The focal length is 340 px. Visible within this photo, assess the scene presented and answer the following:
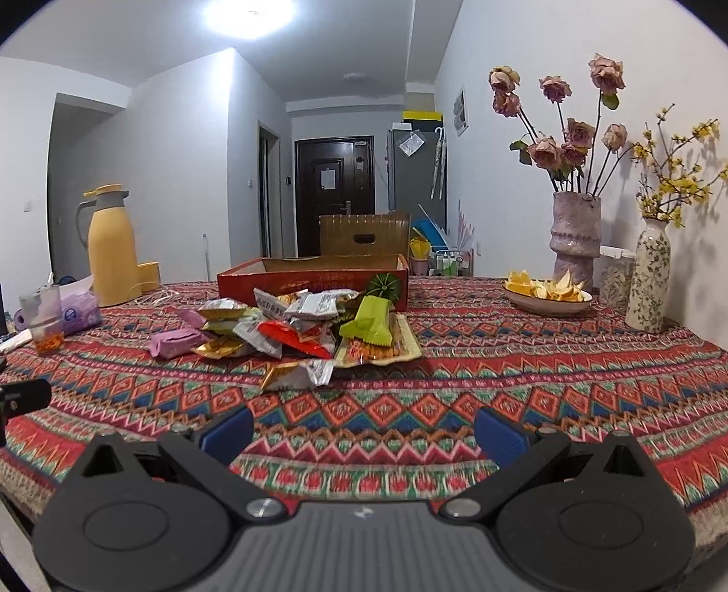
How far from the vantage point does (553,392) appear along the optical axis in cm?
28.2

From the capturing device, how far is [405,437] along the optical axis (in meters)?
0.24

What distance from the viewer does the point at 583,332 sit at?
17.31 inches

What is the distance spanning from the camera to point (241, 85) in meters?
2.58

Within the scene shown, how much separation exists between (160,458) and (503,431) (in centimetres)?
10.7

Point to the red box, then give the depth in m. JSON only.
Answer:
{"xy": [314, 278], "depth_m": 0.539}

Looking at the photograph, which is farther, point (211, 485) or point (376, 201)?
point (376, 201)

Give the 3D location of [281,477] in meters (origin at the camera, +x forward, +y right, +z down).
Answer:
(0.198, -0.055, 0.095)

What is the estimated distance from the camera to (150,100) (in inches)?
92.48

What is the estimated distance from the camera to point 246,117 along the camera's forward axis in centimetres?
285.0

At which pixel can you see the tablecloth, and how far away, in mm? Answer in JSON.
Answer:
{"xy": [501, 364], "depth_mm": 350}

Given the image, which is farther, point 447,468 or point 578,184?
point 578,184

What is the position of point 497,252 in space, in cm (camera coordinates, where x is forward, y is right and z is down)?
(163.9, 68.4, -39.9)

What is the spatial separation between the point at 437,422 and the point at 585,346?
27.6cm

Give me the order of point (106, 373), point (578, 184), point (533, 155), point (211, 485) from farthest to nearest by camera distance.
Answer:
point (578, 184) → point (533, 155) → point (106, 373) → point (211, 485)

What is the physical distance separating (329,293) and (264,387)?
0.17 m

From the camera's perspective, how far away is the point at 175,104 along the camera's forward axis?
2.38 metres

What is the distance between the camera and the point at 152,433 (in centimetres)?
23.1

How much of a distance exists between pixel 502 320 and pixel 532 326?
4.8cm
